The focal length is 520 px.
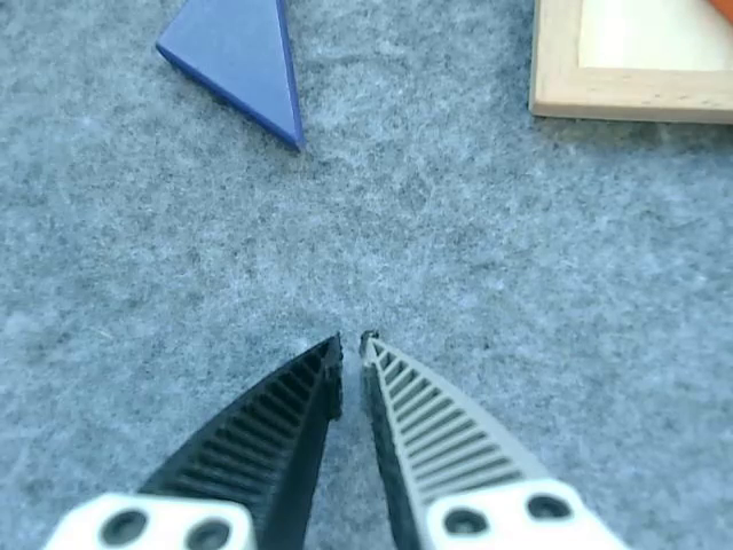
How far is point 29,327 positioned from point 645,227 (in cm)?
16.2

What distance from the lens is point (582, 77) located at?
12.1 centimetres

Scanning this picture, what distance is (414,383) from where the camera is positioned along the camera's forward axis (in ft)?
0.35

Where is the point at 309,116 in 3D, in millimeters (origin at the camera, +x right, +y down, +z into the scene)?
(-14, -42, 137)

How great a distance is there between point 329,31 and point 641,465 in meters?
0.13

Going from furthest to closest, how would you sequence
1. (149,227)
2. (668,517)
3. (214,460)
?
(149,227), (668,517), (214,460)

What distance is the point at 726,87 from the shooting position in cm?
11.7

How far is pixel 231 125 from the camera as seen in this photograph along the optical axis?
13.9 centimetres

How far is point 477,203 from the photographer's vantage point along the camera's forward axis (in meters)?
0.13

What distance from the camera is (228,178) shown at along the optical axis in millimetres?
138

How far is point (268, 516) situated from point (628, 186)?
109mm

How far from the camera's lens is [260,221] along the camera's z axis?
5.39 inches

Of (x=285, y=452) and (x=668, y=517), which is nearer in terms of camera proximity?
(x=285, y=452)

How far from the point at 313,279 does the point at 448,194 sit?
0.04 meters

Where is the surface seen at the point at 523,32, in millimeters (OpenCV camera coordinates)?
(41, -62, 132)

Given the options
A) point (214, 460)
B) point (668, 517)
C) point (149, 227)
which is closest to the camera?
point (214, 460)

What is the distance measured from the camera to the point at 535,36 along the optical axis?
12.4 centimetres

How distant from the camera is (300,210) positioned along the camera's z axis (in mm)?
136

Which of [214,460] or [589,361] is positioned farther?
[589,361]

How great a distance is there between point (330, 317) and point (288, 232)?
0.083 feet

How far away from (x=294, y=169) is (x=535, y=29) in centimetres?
6.8

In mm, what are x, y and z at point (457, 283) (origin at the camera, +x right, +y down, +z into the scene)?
(23, 2, 130)

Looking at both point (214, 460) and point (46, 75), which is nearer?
point (214, 460)
